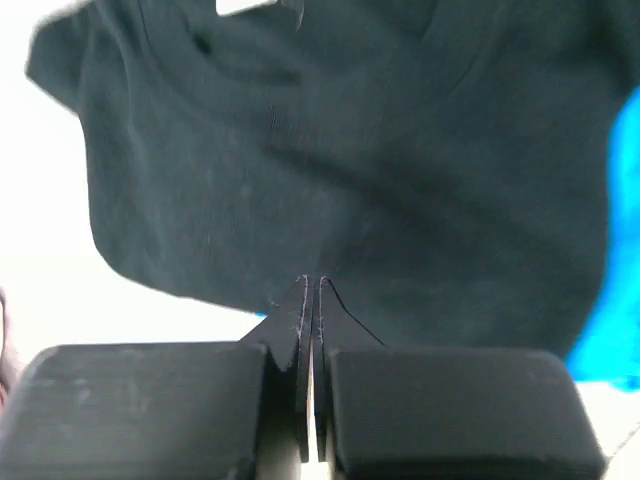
sensor-to-spot at pixel (325, 95) distance (m): 0.162
the spot at pixel (145, 134) depth estimate (m): 0.196
more distant: the spot at pixel (269, 150) or the spot at pixel (531, 58): spot at pixel (269, 150)
the spot at pixel (412, 214) depth estimate (m): 0.160
distance camera to the spot at pixel (48, 77) (m): 0.218
the spot at pixel (620, 66) depth (m): 0.138
the spot at pixel (531, 58) ↔ the spot at pixel (620, 66) distance (m): 0.031
